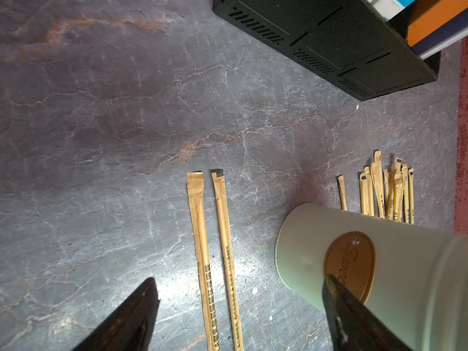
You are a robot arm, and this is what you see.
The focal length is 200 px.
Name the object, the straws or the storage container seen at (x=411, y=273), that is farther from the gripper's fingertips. storage container
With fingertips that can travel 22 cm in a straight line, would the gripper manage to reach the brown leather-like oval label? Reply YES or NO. YES
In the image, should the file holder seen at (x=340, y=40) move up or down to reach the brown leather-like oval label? down
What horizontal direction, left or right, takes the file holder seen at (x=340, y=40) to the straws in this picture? left
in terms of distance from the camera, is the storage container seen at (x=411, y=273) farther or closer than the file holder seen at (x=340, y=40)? closer
